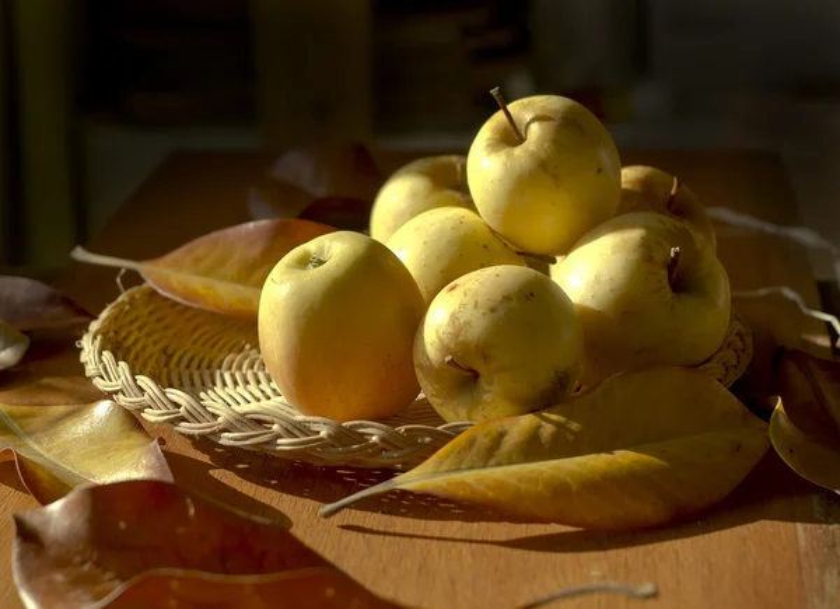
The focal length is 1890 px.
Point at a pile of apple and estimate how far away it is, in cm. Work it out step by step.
Location: (499, 280)
Edge pixels: (259, 339), (709, 221)
Size in the image = sqrt((709 - 259)^2 + (339 - 221)^2) = 465 px
Real size ≈ 19.0 cm
Depth = focal length * real size / size in the image = 1890 * 19.0 / 465 = 77.2 cm
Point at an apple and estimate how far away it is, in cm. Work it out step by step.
Location: (342, 328)
Edge pixels: (326, 234), (357, 417)
Size in the image = sqrt((357 - 326)^2 + (417 - 234)^2) = 186 px
Real size ≈ 7.5 cm
Depth = focal length * real size / size in the image = 1890 * 7.5 / 186 = 76.2 cm
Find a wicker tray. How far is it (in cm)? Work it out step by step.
Location: (242, 392)
Edge pixels: (86, 370), (730, 381)
Size in the image = sqrt((730 - 86)^2 + (381 - 370)^2) = 644 px
Real size ≈ 27.9 cm
Depth = focal length * real size / size in the image = 1890 * 27.9 / 644 = 81.9 cm
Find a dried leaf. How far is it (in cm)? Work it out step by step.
Location: (602, 455)
Edge pixels: (321, 514), (766, 430)
Size in the image = sqrt((766 - 321)^2 + (514 - 430)^2) = 453 px
Real size ≈ 17.0 cm
Depth = focal length * real size / size in the image = 1890 * 17.0 / 453 = 70.9 cm
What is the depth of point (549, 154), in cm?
80.5
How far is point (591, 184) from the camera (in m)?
0.81
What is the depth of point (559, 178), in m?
0.81
